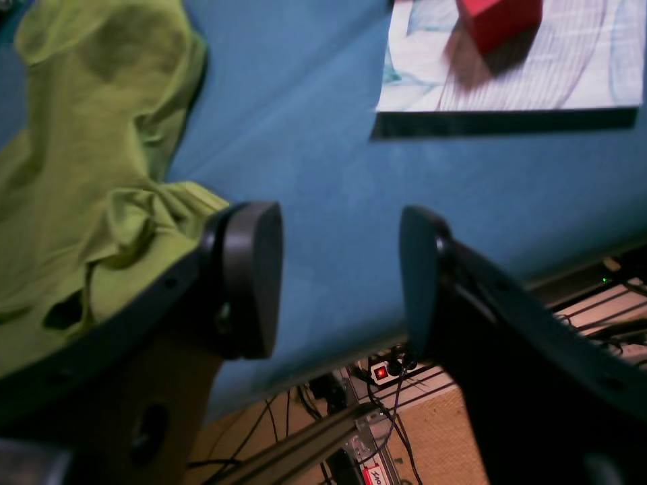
Operator: How far off is the t-shirt at (x=61, y=188) from whoever took this picture in m?
Robot: roughly 0.360m
Operator: What is the distance between the camera and the spot at (x=38, y=240) in m?
Robot: roughly 0.356m
Operator: Who is nearer to the camera, the spot at (x=177, y=52) or the spot at (x=542, y=147)?
Robot: the spot at (x=542, y=147)
Operator: What's the as-the-crow-flies distance from the t-shirt at (x=61, y=188) to the spot at (x=383, y=434) in m?
Robot: roughly 0.830m
Operator: How far from the camera would you say the spot at (x=387, y=339) is in m?
Robot: roughly 0.203m
Operator: i need the depth for the spot at (x=608, y=145)
In m, please.
Robot: roughly 0.161m
Operator: Where along the depth axis is the spot at (x=541, y=338), counting from the camera in m?
Robot: roughly 0.060m
Operator: Please verify whether the lens is less than 0.4m from the spot at (x=383, y=434).
Robot: no
